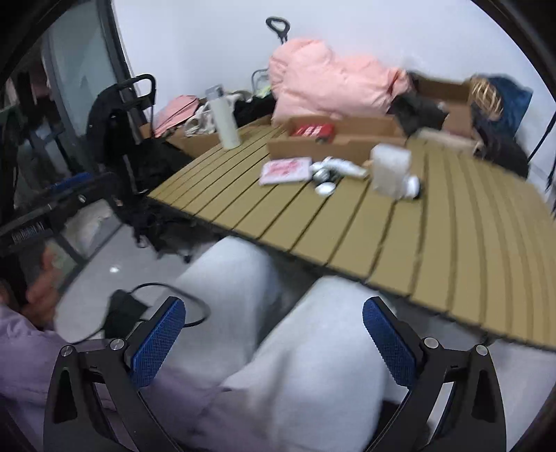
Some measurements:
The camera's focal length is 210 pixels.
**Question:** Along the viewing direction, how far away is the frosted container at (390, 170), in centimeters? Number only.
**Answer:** 29.9

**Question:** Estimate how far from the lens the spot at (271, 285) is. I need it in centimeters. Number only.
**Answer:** 35.1

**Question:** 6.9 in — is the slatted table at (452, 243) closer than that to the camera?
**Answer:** No.

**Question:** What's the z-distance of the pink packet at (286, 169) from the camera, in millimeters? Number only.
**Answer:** 443

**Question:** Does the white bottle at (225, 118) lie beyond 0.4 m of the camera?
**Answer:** Yes.

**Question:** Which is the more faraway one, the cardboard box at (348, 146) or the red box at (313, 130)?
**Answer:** red box

